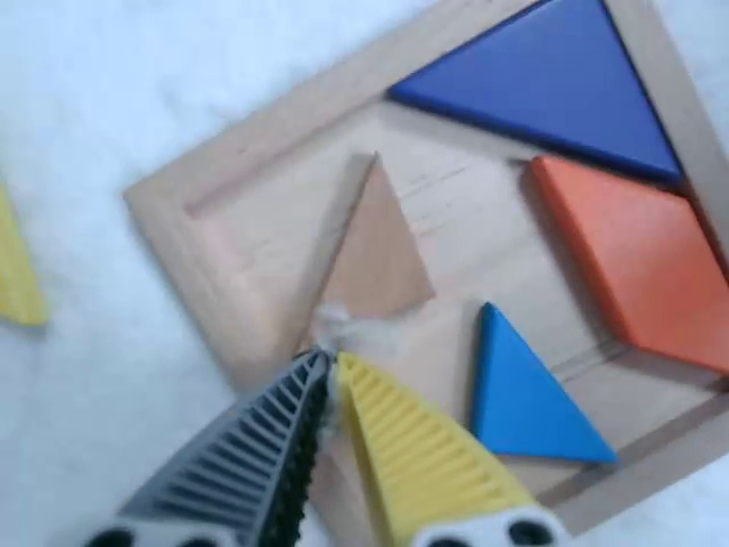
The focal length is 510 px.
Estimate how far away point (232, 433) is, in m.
0.093
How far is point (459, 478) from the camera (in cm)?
8.6
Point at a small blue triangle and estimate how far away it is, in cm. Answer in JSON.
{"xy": [518, 388], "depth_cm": 12.0}
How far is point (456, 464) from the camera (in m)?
0.089
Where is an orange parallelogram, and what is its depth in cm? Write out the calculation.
Location: (638, 268)
Endpoints: (595, 171), (708, 369)
Span in pixels = √((708 - 595)² + (369 - 171)²) = 228 px
Physical span ≈ 5.3 cm
Distance = focal length × physical span / span in pixels = 510 × 5.3 / 228 = 11.9 cm
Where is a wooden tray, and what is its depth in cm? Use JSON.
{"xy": [193, 246], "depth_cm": 11.5}
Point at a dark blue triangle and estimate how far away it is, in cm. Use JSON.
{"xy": [548, 86], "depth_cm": 11.0}
